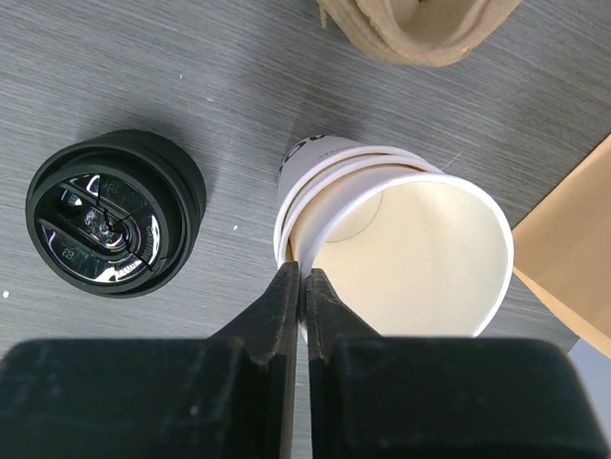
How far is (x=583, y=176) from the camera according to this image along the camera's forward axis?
0.995ft

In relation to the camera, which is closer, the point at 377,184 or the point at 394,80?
the point at 377,184

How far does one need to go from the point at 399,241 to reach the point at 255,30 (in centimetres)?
15.6

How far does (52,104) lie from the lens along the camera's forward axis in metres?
0.236

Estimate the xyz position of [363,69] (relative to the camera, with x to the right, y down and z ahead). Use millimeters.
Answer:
(39, -107, 257)

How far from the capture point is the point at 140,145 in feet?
0.697

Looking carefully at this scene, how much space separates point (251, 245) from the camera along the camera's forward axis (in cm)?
29.6

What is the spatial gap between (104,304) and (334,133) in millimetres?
216

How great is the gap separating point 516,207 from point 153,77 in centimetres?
29.2

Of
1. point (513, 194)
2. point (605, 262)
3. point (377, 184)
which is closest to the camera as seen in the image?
point (377, 184)

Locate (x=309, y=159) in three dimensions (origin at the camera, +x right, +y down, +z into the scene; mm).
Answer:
(2, -37, 208)

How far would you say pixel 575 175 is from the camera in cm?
31.0

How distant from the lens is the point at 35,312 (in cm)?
29.0

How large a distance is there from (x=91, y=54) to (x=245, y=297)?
0.197 meters

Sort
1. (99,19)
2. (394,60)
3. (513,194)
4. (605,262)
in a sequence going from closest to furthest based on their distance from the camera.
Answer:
(394,60)
(99,19)
(605,262)
(513,194)

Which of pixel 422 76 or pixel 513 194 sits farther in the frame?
pixel 513 194

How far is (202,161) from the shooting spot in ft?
0.869

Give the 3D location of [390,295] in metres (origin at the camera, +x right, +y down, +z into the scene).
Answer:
(0.043, 0.034, 0.198)

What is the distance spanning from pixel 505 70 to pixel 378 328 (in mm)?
214

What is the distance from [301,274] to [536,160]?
26.4cm

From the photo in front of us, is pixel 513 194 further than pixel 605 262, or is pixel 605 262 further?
pixel 513 194

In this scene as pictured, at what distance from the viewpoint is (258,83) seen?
25.0 centimetres

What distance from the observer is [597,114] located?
0.976 feet
